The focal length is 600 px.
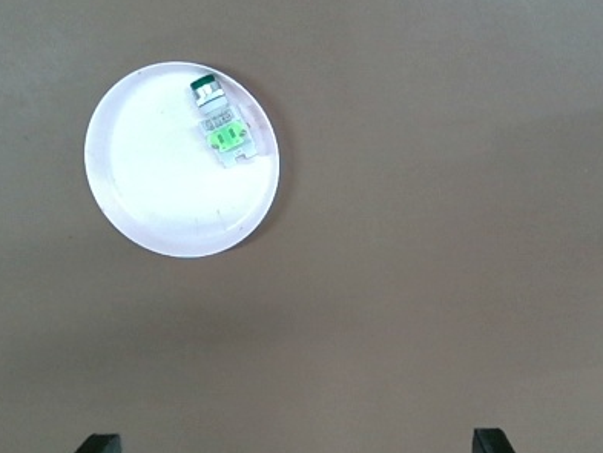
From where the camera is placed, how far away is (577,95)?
536 millimetres

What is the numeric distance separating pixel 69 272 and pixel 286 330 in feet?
0.749

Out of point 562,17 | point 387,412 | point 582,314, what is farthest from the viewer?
point 387,412

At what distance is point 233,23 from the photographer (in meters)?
0.549

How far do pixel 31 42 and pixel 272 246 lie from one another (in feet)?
0.975

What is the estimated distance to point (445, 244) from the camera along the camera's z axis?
0.580 metres

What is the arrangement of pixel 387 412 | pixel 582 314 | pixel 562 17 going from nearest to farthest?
pixel 562 17
pixel 582 314
pixel 387 412

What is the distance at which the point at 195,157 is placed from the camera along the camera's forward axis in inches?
22.81

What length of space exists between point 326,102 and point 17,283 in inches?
14.44

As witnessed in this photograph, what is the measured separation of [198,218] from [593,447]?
480 millimetres

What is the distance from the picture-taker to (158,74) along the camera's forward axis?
1.828 ft

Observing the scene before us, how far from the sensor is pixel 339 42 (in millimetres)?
544

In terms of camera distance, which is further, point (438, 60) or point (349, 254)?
point (349, 254)

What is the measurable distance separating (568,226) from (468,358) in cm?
16.7

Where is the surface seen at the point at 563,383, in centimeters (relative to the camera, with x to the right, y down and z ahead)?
(27.3, 16.3, 60.3)

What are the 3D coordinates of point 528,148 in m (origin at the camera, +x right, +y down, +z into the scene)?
(0.216, -0.074, 0.551)

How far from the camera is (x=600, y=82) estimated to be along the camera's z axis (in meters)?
0.531

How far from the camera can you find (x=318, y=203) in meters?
0.581

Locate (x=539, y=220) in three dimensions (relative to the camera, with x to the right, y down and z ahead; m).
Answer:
(0.232, -0.006, 0.566)

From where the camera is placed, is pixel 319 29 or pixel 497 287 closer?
pixel 319 29

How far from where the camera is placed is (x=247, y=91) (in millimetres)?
562

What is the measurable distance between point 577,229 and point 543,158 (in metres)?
0.079

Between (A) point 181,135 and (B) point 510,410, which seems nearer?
(A) point 181,135
